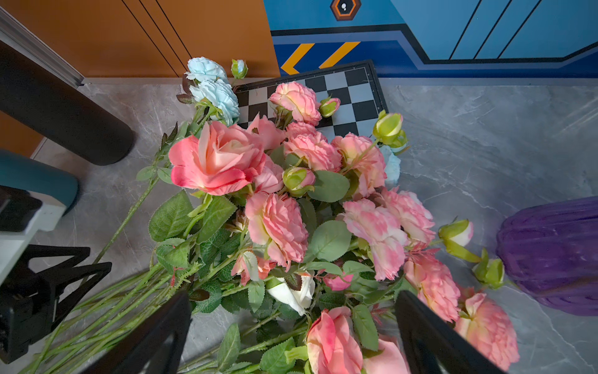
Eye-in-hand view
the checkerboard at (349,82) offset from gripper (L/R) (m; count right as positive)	0.097
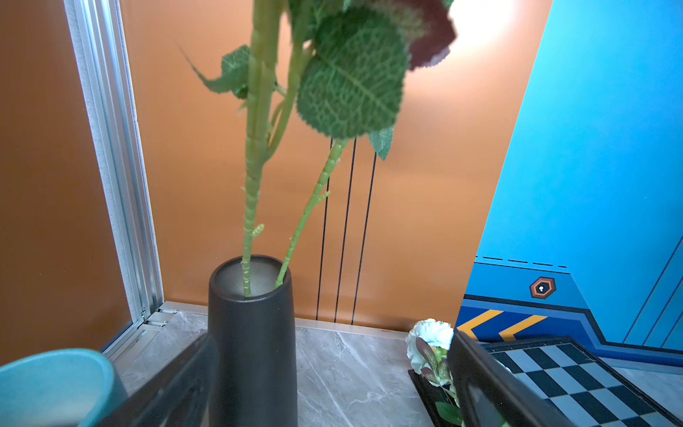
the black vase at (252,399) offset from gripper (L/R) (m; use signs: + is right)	-0.071
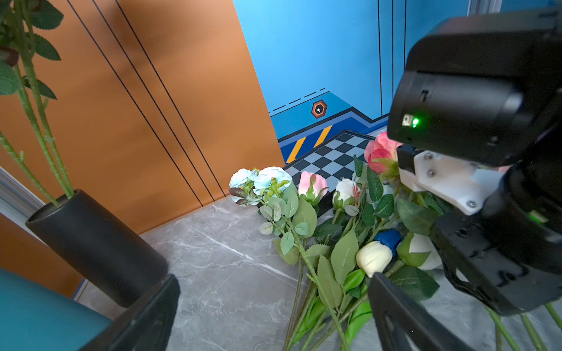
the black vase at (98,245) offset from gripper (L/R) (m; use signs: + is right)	-0.274
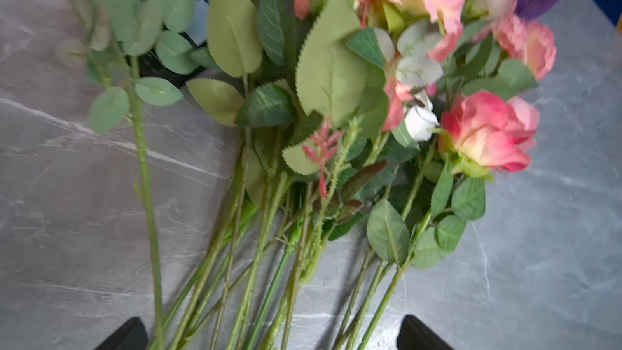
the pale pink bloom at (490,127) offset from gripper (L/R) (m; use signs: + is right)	0.184
